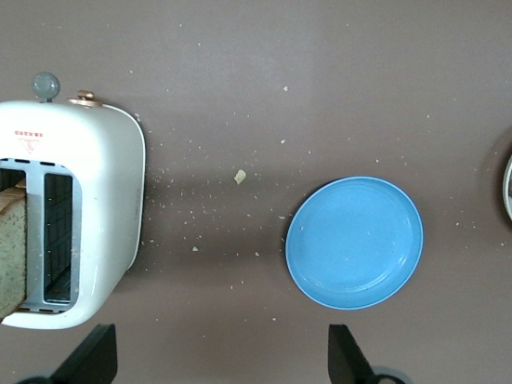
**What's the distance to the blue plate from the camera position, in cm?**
53.1 centimeters

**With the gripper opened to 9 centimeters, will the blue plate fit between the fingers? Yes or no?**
no

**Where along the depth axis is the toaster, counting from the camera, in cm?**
32.0 centimeters

